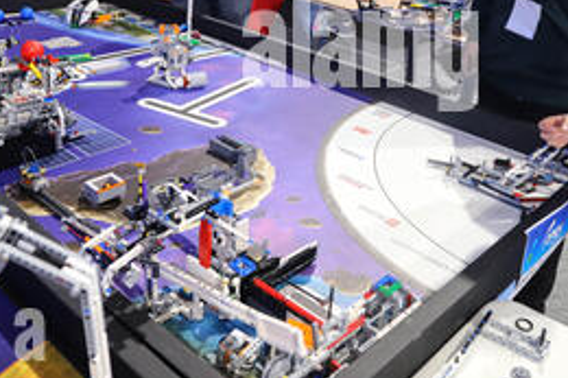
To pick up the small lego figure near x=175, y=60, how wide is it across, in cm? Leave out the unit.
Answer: 11.1
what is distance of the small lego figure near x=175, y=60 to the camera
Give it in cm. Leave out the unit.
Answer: 178.8
